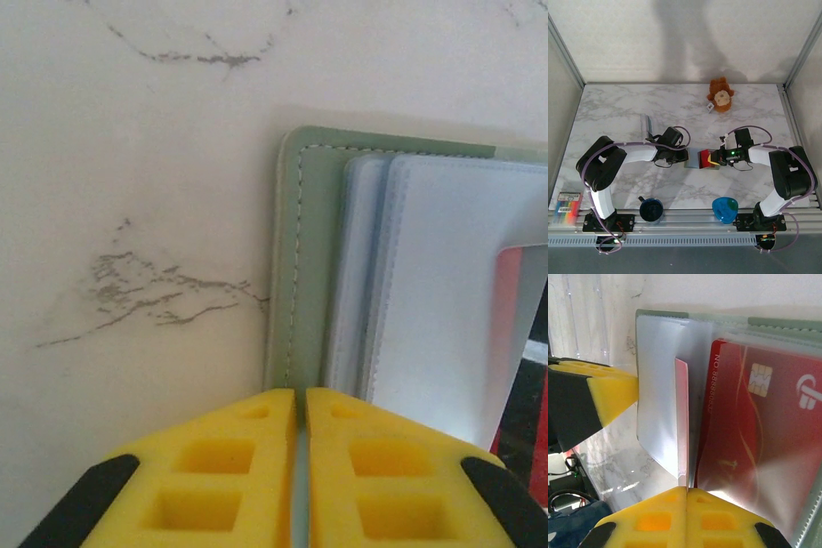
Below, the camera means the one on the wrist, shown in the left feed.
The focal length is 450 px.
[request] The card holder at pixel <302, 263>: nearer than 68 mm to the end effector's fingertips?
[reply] Yes
